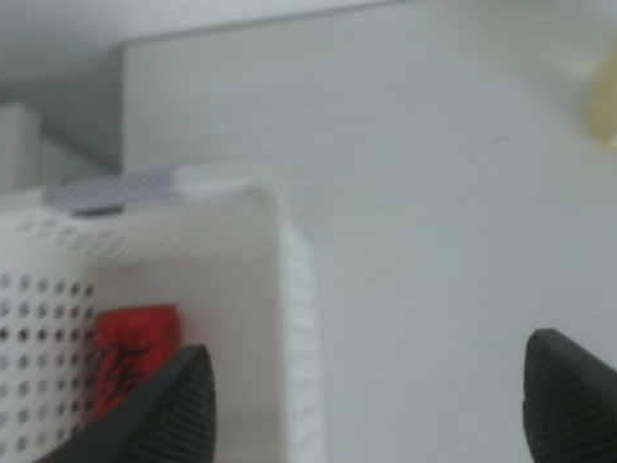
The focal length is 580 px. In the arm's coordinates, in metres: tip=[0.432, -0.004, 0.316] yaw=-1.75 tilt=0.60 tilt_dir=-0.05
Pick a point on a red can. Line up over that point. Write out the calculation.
Red can: pixel (153, 322)
Going straight down, the gripper lands at: (405, 370)
Offset right in the image ≈ -0.170 m
Offset up in the image ≈ 0.038 m
Image right, in the arm's axes = (cos(yaw), sin(yaw)) = (cos(-1.75), sin(-1.75)) = (-0.178, -0.984)
Image up, in the arm's axes = (-sin(yaw), cos(yaw)) = (0.984, -0.178)
Move = offset right × image right + offset up × image up = -0.170 × (-0.178, -0.984) + 0.038 × (0.984, -0.178) = (0.068, 0.161) m
Goal = tip + move = (0.432, -0.004) + (0.068, 0.161) = (0.500, 0.157) m
Length of the move = √(0.068² + 0.161²) = 0.175 m
Lined up to begin with (within 0.02 m)? 0.175 ≥ 0.02, so no
